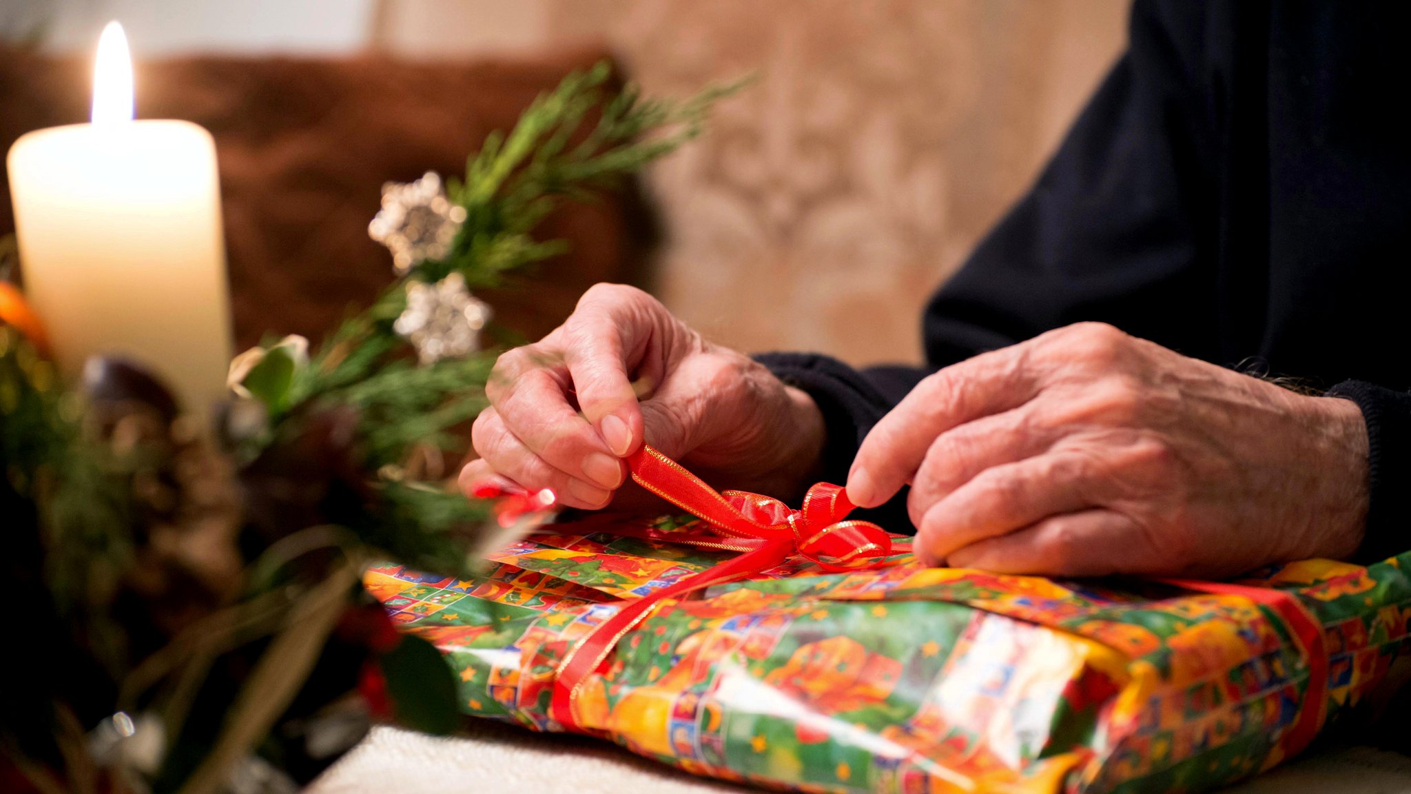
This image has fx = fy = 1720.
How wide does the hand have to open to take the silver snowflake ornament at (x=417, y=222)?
3.2 centimetres.
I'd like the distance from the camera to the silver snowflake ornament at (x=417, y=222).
58.0 centimetres.
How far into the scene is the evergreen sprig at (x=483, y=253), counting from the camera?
56.6 centimetres.
